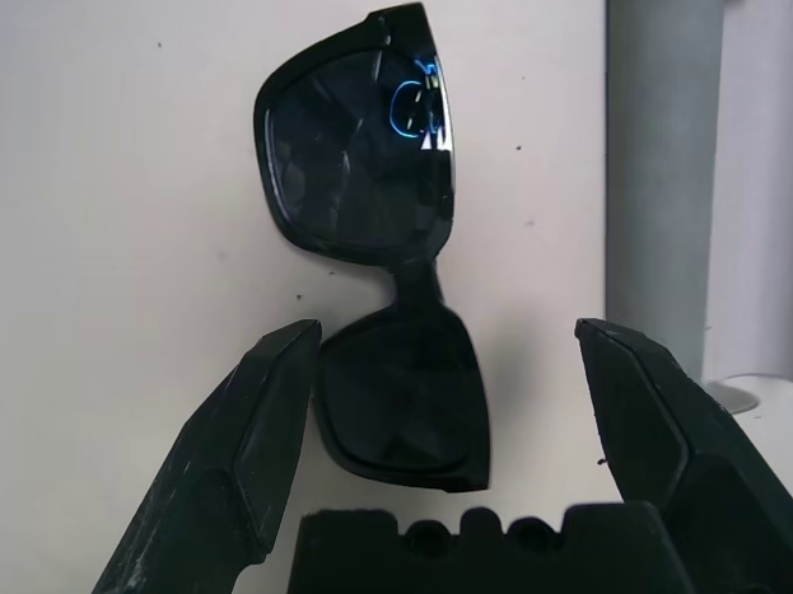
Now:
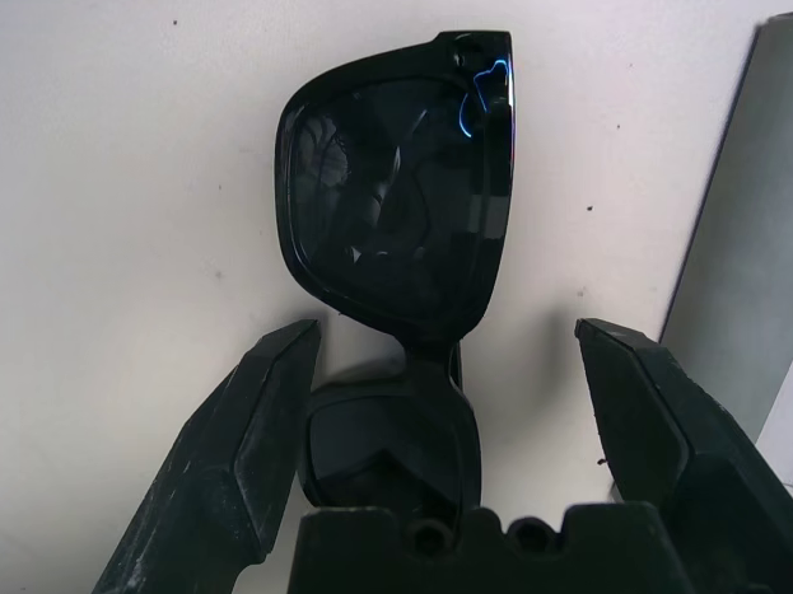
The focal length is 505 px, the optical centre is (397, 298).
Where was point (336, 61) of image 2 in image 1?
[291, 58]
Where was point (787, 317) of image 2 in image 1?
[696, 196]
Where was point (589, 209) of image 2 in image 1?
[518, 148]
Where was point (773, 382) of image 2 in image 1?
[704, 255]
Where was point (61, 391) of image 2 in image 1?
[94, 393]
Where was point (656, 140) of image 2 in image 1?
[555, 83]
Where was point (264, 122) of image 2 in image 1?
[241, 116]
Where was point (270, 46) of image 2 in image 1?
[236, 54]
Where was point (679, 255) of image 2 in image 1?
[601, 175]
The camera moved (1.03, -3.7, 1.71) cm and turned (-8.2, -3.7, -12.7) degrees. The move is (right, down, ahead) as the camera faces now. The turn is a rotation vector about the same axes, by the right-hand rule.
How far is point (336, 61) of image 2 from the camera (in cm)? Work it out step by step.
Same point in image 1: (291, 58)
Lens distortion: small
With the camera's turn undone = (291, 58) rotated by (8.2, 3.7, 12.7) degrees = (385, -51)
Disparity in y = -51 - 61 = -112 px
Pixels from centre = -51 - 298 = -349 px
Depth = (focal length * move down - pixels from centre * move ahead) / disparity = (505 * (-3.7) - (-349) * 1.71) / (-112) = (-1868.5 - (-596.79)) / (-112) = -1271.71 / (-112) = 11.4 cm
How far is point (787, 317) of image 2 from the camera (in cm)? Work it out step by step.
Same point in image 1: (696, 196)
Lens distortion: small
With the camera's turn undone = (696, 196) rotated by (8.2, 3.7, 12.7) degrees = (777, 191)
Disparity in y = 191 - 317 = -126 px
Pixels from centre = 191 - 298 = -107 px
Depth = (focal length * move down - pixels from centre * move ahead) / disparity = (505 * (-3.7) - (-107) * 1.71) / (-126) = (-1868.5 - (-182.97)) / (-126) = -1685.53 / (-126) = 13.4 cm
